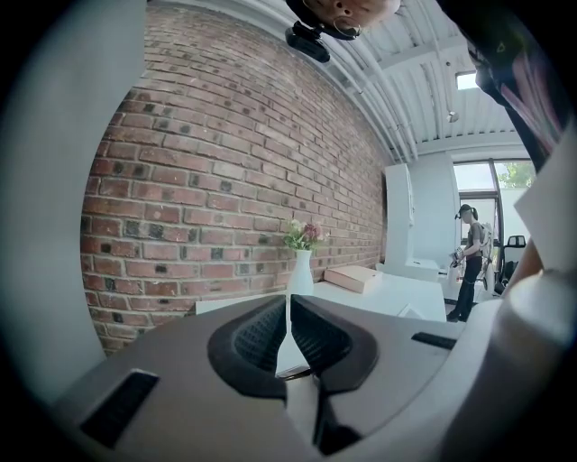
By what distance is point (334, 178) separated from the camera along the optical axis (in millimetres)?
859

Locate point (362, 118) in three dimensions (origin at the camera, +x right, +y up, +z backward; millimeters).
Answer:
(940, 1397, -1303)

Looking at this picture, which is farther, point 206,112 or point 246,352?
point 206,112

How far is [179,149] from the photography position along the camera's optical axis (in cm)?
35.1

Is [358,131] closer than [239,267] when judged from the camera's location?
No

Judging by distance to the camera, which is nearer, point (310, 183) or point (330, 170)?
point (310, 183)

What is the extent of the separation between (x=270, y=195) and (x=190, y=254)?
1.244 ft

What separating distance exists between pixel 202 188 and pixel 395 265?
6.248ft

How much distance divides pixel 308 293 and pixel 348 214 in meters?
0.704

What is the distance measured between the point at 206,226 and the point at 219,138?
33.4 centimetres

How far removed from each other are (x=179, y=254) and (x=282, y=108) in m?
0.834

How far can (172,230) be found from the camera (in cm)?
35.9

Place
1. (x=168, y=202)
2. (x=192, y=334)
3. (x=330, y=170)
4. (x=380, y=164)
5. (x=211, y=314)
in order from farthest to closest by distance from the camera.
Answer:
(x=380, y=164), (x=330, y=170), (x=168, y=202), (x=211, y=314), (x=192, y=334)

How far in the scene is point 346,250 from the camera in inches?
38.26

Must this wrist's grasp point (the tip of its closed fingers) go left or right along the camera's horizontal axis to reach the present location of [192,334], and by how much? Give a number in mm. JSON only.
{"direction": "left", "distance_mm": 53}

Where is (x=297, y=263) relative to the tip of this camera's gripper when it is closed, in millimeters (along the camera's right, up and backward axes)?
(31, -75, -408)

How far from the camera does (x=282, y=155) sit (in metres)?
0.606

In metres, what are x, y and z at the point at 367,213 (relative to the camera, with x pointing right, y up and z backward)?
(0.772, 0.160, -1.213)

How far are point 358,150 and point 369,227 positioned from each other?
2.543 feet

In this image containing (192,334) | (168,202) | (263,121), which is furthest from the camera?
(263,121)

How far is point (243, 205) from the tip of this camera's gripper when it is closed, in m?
0.456

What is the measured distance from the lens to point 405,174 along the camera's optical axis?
51.11 inches

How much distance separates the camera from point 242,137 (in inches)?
18.94

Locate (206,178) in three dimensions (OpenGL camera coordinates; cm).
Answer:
(-28.3, 17.9, -41.4)

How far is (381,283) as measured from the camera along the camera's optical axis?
0.760 metres

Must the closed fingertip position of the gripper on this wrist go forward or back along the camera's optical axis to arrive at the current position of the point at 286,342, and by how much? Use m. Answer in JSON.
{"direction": "forward", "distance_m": 0.174}

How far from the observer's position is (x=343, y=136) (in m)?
0.957
